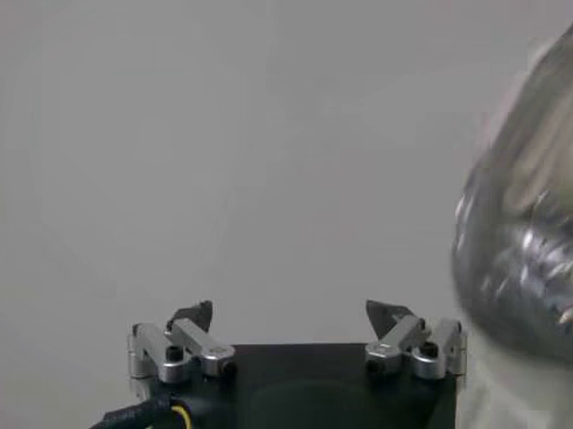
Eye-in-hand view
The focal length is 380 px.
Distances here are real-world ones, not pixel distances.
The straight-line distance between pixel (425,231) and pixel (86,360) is 457 millimetres.
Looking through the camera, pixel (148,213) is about 474 millimetres away.
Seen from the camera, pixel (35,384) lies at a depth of 492 millimetres.
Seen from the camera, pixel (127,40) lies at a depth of 468 millimetres.
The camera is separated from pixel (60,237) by 483 millimetres.
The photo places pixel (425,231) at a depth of 449 millimetres.
